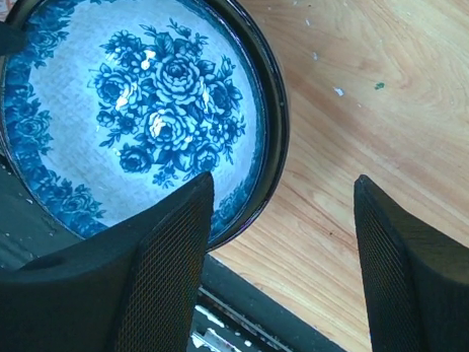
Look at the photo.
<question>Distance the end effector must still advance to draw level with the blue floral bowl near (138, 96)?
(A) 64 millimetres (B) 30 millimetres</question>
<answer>A</answer>
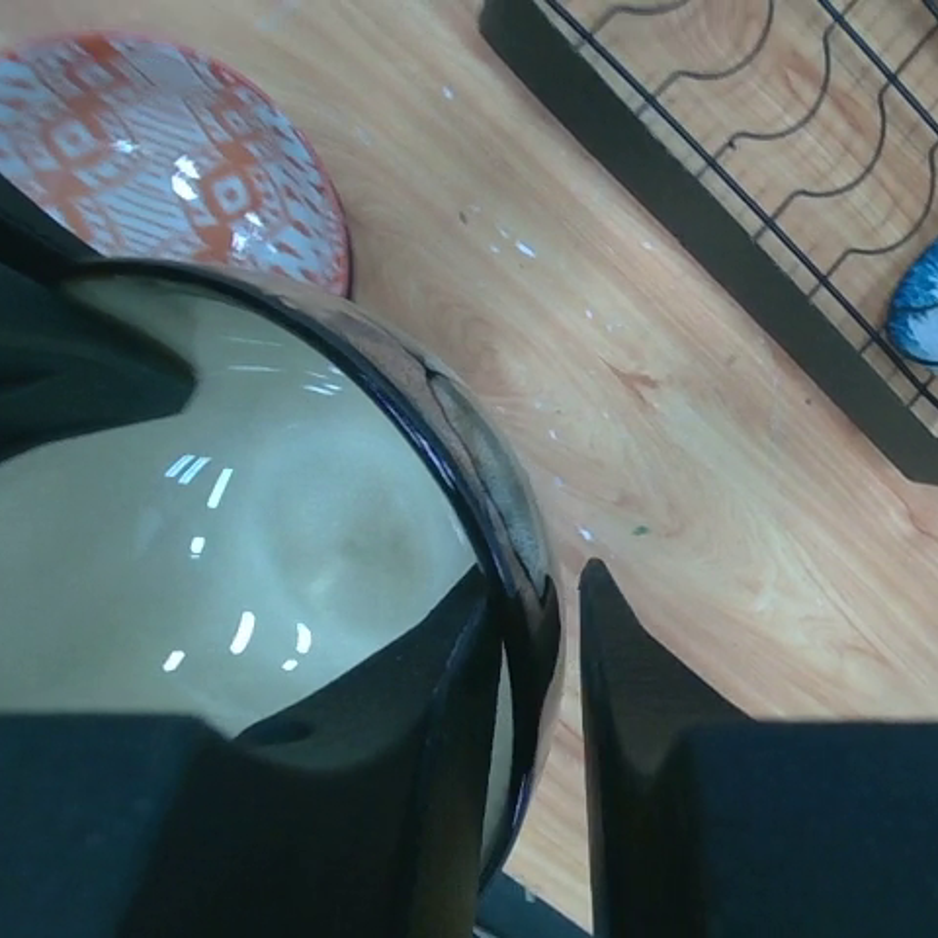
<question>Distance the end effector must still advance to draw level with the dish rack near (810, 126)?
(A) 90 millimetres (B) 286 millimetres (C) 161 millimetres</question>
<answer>B</answer>
